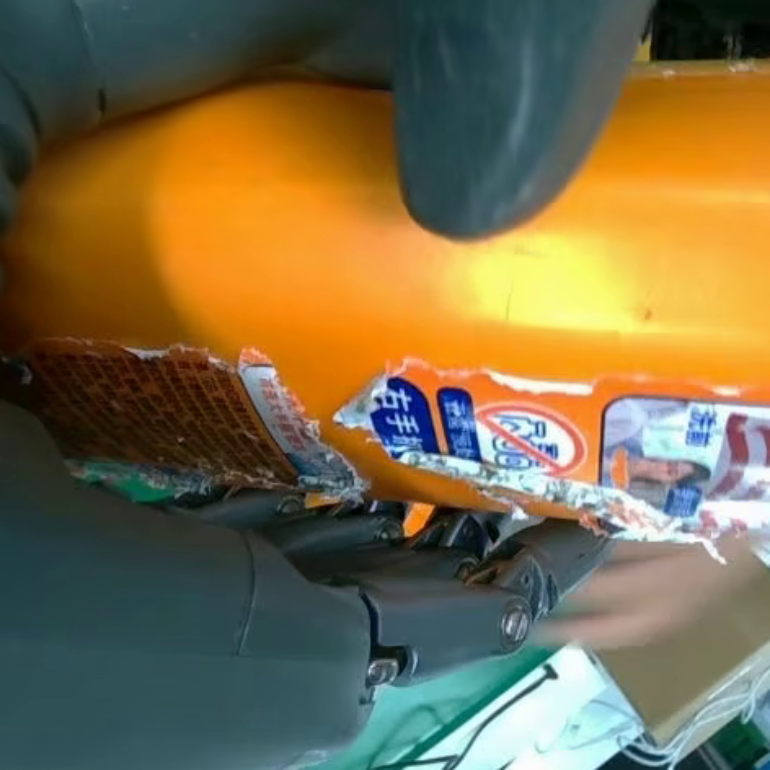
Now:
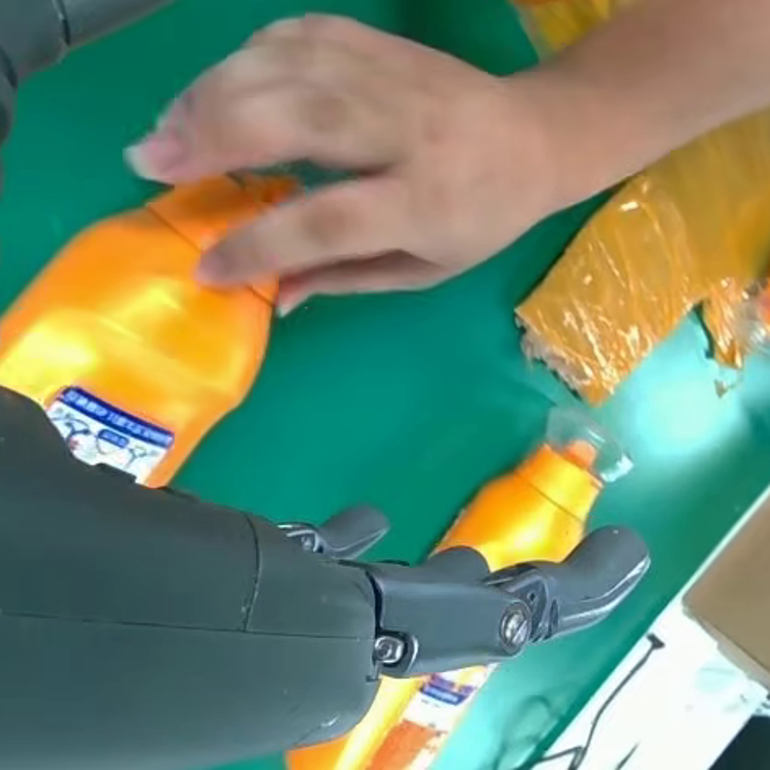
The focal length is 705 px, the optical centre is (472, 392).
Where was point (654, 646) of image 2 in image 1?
[548, 676]
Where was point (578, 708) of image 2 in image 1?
[461, 721]
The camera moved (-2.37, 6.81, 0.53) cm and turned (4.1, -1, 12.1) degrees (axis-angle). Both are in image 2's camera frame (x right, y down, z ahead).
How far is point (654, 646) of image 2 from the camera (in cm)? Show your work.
Match in image 1: (548, 676)
Lens distortion: small
Without the rotation = (548, 676) rotated by (-4.1, 1, -12.1) degrees = (628, 712)
Shift in y = 712 - 646 = 66 px
Pixels from centre = 712 - 392 = 320 px
Depth = (focal length × move down - pixels from centre × move ahead) / shift = (705 × 6.81 - 320 × 0.53) / 66 = (4801.05 - 169.6) / 66 = 4631.45 / 66 = 70.2 cm
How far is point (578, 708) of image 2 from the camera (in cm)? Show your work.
Match in image 1: (461, 721)
Lens distortion: small
Without the rotation = (461, 721) rotated by (-4.1, 1, -12.1) degrees = (550, 778)
Shift in y = 778 - 708 = 70 px
Pixels from centre = 778 - 392 = 386 px
Depth = (focal length × move down - pixels from centre × move ahead) / shift = (705 × 6.81 - 386 × 0.53) / 70 = (4801.05 - 204.58) / 70 = 4596.47 / 70 = 65.7 cm
